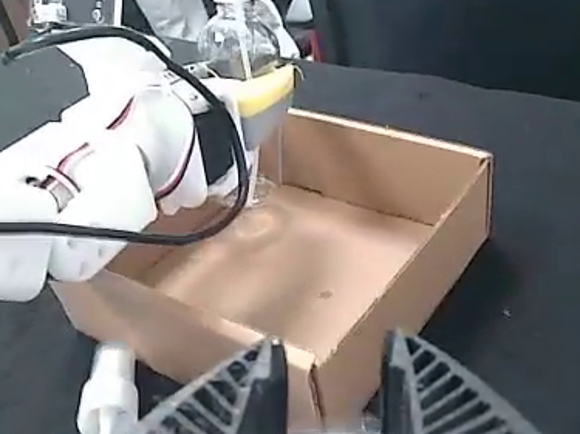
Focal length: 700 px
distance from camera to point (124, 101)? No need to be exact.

I'd estimate 282 mm.

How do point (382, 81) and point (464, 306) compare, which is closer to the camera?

The closer one is point (464, 306).

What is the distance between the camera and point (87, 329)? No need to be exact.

357 mm from the camera.

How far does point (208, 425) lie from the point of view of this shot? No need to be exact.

Its depth is about 106 mm.

